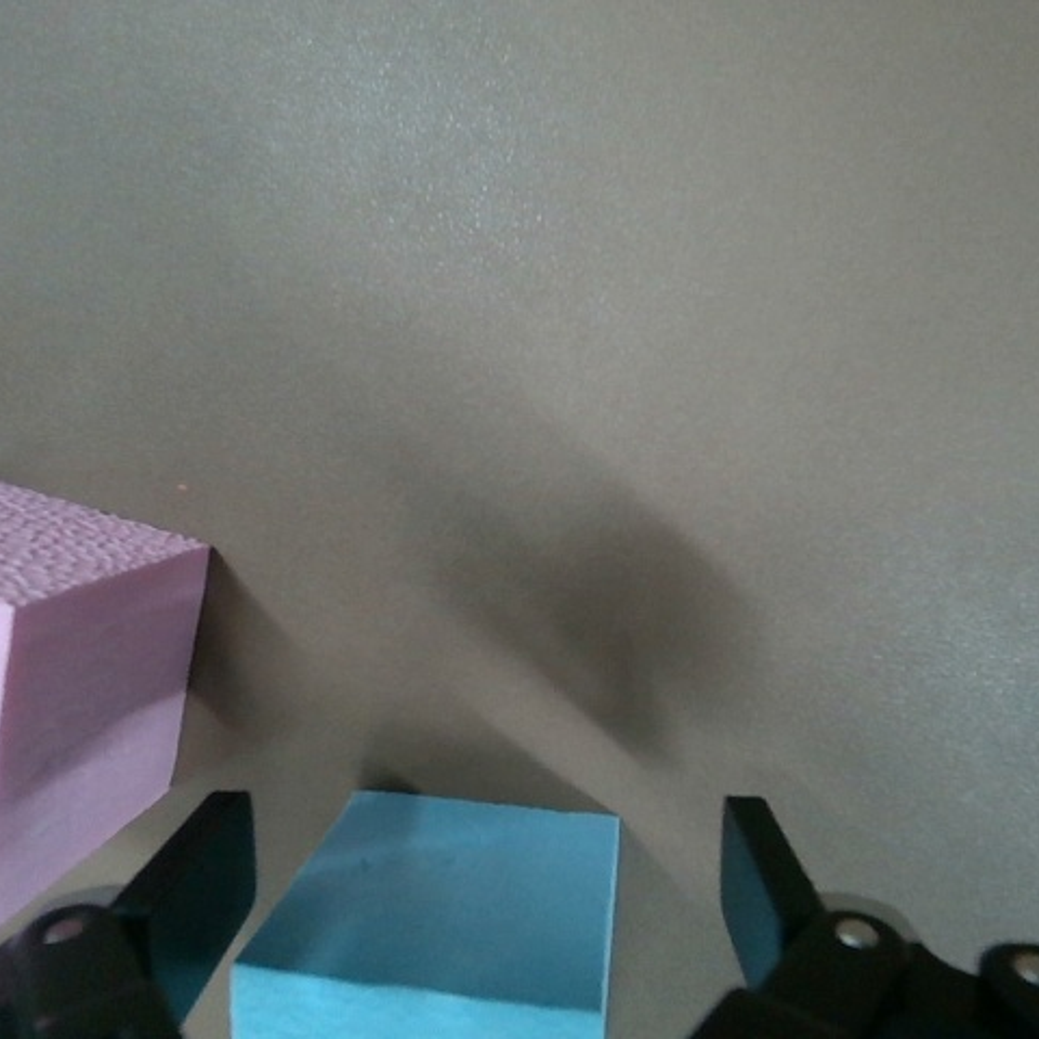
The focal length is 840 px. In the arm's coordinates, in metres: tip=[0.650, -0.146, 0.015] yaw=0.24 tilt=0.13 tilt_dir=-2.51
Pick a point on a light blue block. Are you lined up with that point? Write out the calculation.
Light blue block: at (442, 918)
Where the gripper would land: (486, 846)
Error right in the image ≈ -0.005 m
Error up in the image ≈ -0.004 m
Image right, in the arm's axes = (cos(yaw), sin(yaw)) = (cos(0.24), sin(0.24)) = (0.971, 0.238)
Image up, in the arm's axes = (-sin(yaw), cos(yaw)) = (-0.238, 0.971)
Move = error right × image right + error up × image up = -0.005 × (0.971, 0.238) + (-0.004) × (-0.238, 0.971) = (-0.004, -0.005) m
Target = tip + move = (0.650, -0.146) + (-0.004, -0.005) = (0.646, -0.151) m
Length of the move = √((-0.004)² + (-0.005)²) = 0.006 m
Lined up (within 0.02 m)? 0.006 < 0.02, so yes
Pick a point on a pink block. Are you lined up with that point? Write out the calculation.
Pink block: at (20, 622)
Where the gripper would land: (486, 846)
Error right in the image ≈ -0.066 m
Error up in the image ≈ 0.052 m
Image right, in the arm's axes = (cos(yaw), sin(yaw)) = (cos(0.24), sin(0.24)) = (0.971, 0.238)
Image up, in the arm's axes = (-sin(yaw), cos(yaw)) = (-0.238, 0.971)
Move = error right × image right + error up × image up = -0.066 × (0.971, 0.238) + 0.052 × (-0.238, 0.971) = (-0.076, 0.035) m
Target = tip + move = (0.650, -0.146) + (-0.076, 0.035) = (0.574, -0.111) m
Length of the move = √((-0.076)² + 0.035²) = 0.084 m
Lined up (within 0.02 m)? 0.084 ≥ 0.02, so no
